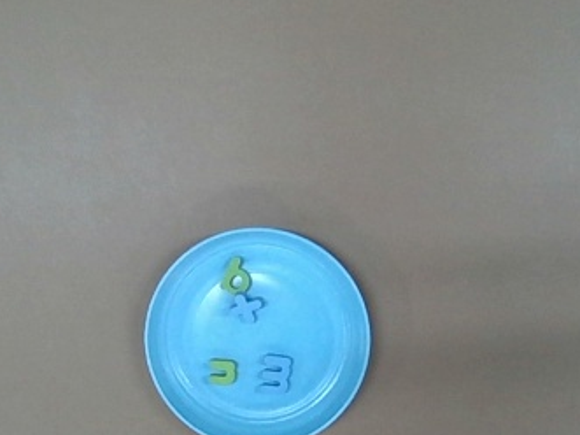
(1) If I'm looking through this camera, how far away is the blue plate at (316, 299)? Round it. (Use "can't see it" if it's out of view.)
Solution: The depth is 61cm.
